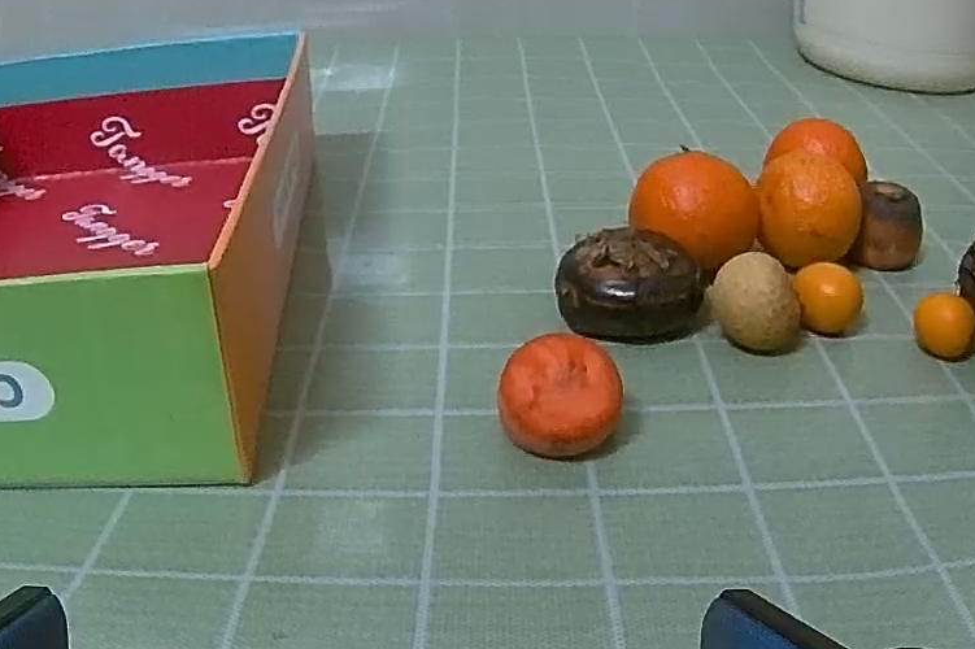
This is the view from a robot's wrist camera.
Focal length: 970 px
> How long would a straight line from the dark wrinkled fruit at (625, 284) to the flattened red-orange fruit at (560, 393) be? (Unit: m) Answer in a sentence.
The dark wrinkled fruit at (625, 284) and the flattened red-orange fruit at (560, 393) are 0.057 m apart.
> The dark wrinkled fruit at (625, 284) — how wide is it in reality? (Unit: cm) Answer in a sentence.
The true width of the dark wrinkled fruit at (625, 284) is 4.3 cm.
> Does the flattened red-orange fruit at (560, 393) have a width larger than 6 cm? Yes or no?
No
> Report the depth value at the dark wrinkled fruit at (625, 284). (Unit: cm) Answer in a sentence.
From the viewpoint of this photo, the dark wrinkled fruit at (625, 284) is 26.3 cm away.
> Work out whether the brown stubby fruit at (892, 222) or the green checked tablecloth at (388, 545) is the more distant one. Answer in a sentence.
Seen from the camera, of the brown stubby fruit at (892, 222) and the green checked tablecloth at (388, 545) the further one is the brown stubby fruit.
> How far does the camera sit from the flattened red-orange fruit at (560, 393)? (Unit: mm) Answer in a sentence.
The camera sees the flattened red-orange fruit at (560, 393) at a depth of 221 mm.
